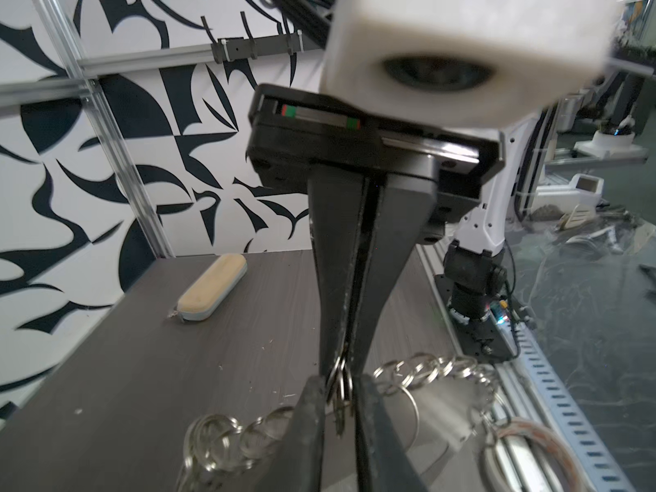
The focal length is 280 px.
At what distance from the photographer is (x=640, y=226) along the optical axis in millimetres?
614

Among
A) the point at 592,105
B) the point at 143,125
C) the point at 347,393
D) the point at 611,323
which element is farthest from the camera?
the point at 592,105

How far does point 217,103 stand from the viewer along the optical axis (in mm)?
638

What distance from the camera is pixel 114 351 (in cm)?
54.2

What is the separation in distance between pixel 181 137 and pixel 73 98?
8.46 inches

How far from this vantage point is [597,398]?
0.368 metres

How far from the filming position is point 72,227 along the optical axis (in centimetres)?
60.2

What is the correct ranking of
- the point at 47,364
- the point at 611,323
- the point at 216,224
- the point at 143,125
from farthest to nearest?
1. the point at 216,224
2. the point at 143,125
3. the point at 47,364
4. the point at 611,323

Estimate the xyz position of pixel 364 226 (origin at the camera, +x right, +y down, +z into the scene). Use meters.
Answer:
(0.014, -0.007, 0.104)

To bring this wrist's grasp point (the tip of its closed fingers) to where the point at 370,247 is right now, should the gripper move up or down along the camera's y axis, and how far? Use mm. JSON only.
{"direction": "up", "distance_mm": 47}

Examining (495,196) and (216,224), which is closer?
(495,196)

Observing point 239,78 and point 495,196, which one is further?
point 239,78

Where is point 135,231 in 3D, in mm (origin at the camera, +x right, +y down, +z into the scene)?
(-522, -38, 764)

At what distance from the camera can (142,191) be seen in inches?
29.78

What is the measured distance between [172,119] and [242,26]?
0.262m

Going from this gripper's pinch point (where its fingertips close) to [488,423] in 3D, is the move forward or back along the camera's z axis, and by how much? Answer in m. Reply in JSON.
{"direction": "forward", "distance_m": 0.266}

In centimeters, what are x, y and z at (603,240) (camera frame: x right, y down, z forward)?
(64.7, -1.2, 62.0)

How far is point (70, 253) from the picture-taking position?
0.595 metres

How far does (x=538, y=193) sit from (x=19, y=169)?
3.739ft

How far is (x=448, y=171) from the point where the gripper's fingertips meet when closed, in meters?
0.093

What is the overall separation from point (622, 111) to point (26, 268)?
1710mm

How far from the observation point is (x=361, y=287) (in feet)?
0.327

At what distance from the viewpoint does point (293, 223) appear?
790 millimetres

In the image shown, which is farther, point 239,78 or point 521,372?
point 239,78

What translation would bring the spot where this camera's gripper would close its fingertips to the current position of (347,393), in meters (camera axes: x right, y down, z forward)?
(0.004, 0.002, 0.004)

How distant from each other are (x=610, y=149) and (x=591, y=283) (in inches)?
29.96

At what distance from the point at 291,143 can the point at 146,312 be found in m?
0.670
